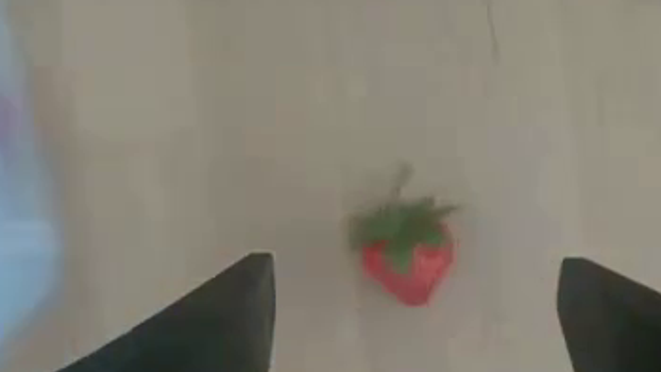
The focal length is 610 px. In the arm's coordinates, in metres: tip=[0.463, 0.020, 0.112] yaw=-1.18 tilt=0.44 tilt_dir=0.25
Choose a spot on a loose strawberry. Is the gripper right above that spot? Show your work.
Loose strawberry: pixel (406, 255)
Going straight down, the gripper lands at: (371, 265)
Error right in the picture ≈ 0.013 m
Error up in the picture ≈ 0.003 m
Picture right, in the arm's axes = (cos(yaw), sin(yaw)) = (cos(-1.18), sin(-1.18)) = (0.381, -0.925)
Picture up, in the arm's axes = (-sin(yaw), cos(yaw)) = (0.925, 0.381)
Move = error right × picture right + error up × picture up = 0.013 × (0.381, -0.925) + 0.003 × (0.925, 0.381) = (0.008, -0.011) m
New position = tip + move = (0.463, 0.020) + (0.008, -0.011) = (0.471, 0.009) m
Length of the move = √(0.008² + (-0.011)²) = 0.014 m
Lined up (within 0.02 m)? 0.014 < 0.02, so yes
